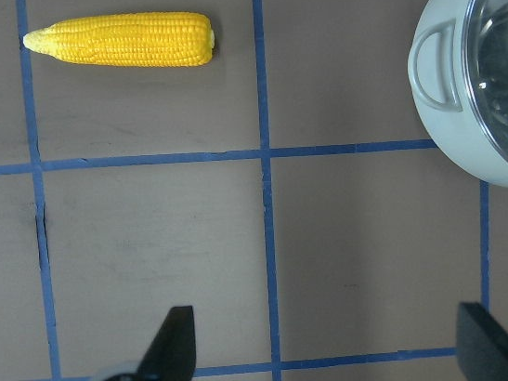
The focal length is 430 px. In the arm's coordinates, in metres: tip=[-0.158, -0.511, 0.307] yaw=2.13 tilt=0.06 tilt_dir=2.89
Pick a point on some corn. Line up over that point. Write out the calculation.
Corn: at (147, 39)
Spot straight below the gripper: (287, 195)
Offset right in the image ≈ -0.134 m
Offset up in the image ≈ 0.156 m
Image right, in the arm's axes = (cos(yaw), sin(yaw)) = (cos(2.13), sin(2.13)) = (-0.531, 0.848)
Image up, in the arm's axes = (-sin(yaw), cos(yaw)) = (-0.848, -0.531)
Move = offset right * image right + offset up * image up = -0.134 * (-0.531, 0.848) + 0.156 * (-0.848, -0.531) = (-0.061, -0.196) m
New position = tip + move = (-0.158, -0.511) + (-0.061, -0.196) = (-0.219, -0.707) m
Distance to move = sqrt((-0.061)^2 + (-0.196)^2) = 0.205 m
Already lined up (within 0.02 m)? 0.205 >= 0.02, so no
